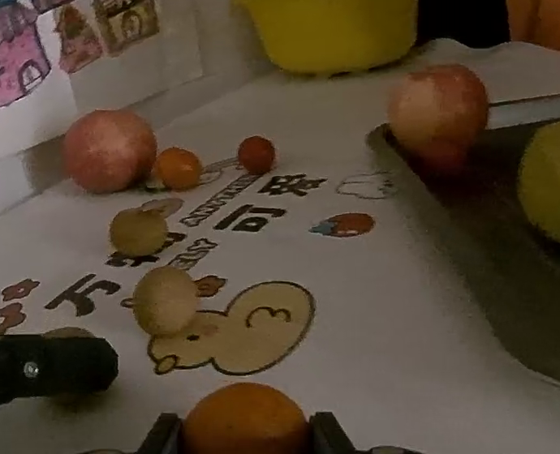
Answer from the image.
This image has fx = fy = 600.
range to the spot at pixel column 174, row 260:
298 mm
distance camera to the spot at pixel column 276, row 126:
490 mm
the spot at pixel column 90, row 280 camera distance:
296 mm
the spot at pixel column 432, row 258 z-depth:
259 mm
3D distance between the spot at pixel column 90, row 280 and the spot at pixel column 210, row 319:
86 mm
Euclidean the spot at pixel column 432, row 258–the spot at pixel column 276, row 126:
259 mm
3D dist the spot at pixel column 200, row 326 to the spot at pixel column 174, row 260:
65 mm
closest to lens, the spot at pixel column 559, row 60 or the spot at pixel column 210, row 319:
the spot at pixel column 210, row 319
